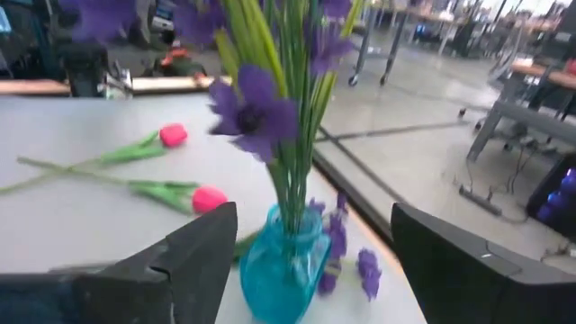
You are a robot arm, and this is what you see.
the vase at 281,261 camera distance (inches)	9.1
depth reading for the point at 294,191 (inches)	8.1
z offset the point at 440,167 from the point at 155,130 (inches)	71.7
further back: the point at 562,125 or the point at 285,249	point at 562,125
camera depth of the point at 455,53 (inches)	225.5
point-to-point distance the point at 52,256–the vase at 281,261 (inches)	10.4
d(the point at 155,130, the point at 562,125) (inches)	103.9
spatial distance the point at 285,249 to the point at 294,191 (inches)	2.1
